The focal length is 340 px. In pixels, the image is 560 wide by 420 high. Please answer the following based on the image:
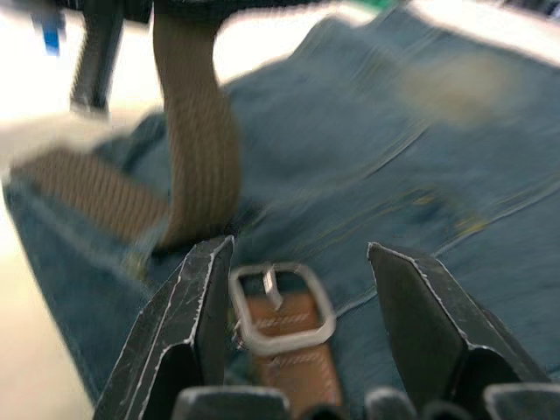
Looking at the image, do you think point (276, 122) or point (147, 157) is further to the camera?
point (276, 122)

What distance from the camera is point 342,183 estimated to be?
23.5 centimetres

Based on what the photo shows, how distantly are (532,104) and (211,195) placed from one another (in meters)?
0.311

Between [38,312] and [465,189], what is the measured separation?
26.1 centimetres

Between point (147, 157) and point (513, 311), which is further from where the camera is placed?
point (147, 157)

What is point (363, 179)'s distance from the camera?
0.238 metres

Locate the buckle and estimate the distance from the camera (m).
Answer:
[282,304], 0.159 m

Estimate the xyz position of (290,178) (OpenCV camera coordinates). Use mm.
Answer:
(6, -22, 236)

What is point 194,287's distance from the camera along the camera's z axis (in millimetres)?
69

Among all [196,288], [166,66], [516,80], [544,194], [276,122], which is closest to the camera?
[196,288]

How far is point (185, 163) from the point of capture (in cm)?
13.8

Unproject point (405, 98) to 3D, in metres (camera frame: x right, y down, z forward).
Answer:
(0.112, -0.102, 0.311)

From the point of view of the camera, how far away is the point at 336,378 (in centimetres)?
14.6

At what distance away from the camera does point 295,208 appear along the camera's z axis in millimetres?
216

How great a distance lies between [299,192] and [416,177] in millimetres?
84

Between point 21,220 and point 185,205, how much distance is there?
0.376 feet

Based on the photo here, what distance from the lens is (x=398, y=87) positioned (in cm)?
32.3

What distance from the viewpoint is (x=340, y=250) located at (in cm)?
19.5
